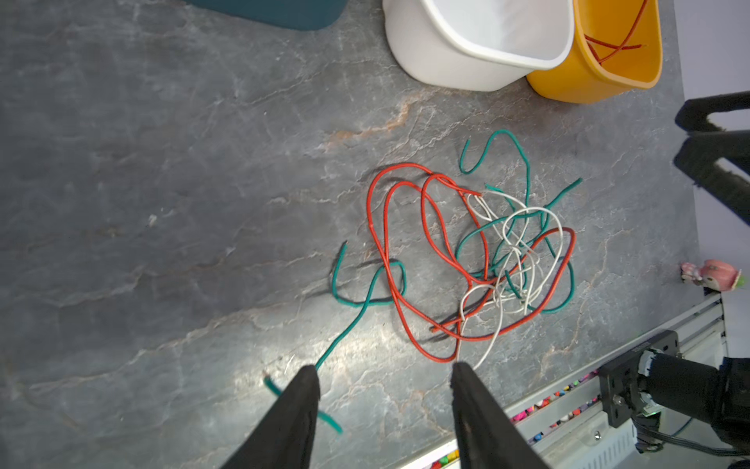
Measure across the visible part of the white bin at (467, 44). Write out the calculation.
True span ≈ 15.3 cm
Opposite edges: (389, 45), (570, 45)
Span in the image = 570 − 389 = 181 px
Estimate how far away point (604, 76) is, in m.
0.244
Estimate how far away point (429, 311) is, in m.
0.231
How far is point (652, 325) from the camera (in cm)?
39.1
